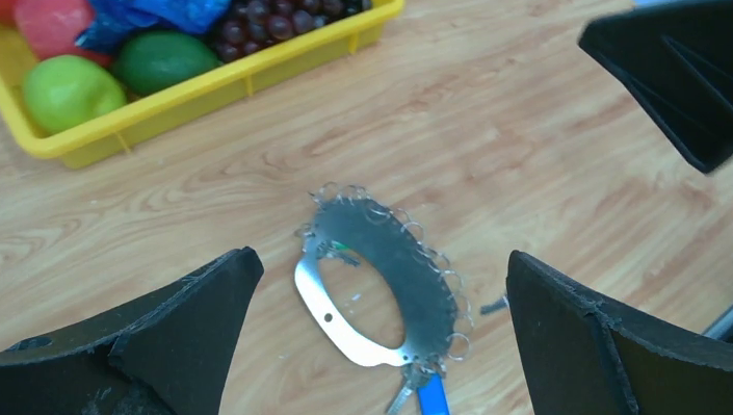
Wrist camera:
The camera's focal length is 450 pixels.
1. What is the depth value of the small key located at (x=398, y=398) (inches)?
14.6
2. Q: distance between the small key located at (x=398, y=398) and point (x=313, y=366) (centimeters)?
7.6
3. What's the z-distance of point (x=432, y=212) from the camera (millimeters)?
449
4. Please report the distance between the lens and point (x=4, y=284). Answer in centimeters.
35.9
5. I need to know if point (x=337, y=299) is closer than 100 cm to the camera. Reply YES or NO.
YES.
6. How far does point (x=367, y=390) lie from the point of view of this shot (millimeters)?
375
